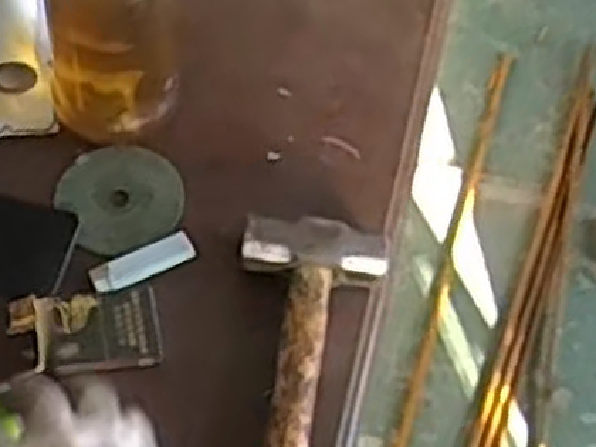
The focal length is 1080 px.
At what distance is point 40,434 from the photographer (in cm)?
55.7

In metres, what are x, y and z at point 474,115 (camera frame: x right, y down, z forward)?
(0.278, -0.173, 1.884)

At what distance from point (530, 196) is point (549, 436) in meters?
0.403

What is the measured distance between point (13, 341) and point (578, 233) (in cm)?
121.4

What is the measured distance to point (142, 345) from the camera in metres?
0.736

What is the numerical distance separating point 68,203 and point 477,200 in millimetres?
1082

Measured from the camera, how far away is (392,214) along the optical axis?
0.837m

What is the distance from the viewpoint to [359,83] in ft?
2.941

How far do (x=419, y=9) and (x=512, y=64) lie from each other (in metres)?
1.092

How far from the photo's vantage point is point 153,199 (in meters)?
0.800

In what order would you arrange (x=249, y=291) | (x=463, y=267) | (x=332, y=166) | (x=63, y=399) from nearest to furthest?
(x=63, y=399) → (x=249, y=291) → (x=332, y=166) → (x=463, y=267)

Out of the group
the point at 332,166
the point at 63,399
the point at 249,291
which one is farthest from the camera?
the point at 332,166

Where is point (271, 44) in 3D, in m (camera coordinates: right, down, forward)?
(-0.024, -0.145, 0.907)

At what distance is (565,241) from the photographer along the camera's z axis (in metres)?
1.753

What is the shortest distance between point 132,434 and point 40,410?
52 millimetres

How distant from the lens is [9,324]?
726 mm

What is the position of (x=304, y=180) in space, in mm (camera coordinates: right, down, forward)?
(3, -32, 843)

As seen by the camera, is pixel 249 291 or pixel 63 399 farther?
pixel 249 291

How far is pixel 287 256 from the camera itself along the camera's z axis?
0.757 metres

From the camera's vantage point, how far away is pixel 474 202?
70.23 inches

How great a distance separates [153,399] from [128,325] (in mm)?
55

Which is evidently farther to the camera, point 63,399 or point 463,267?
point 463,267
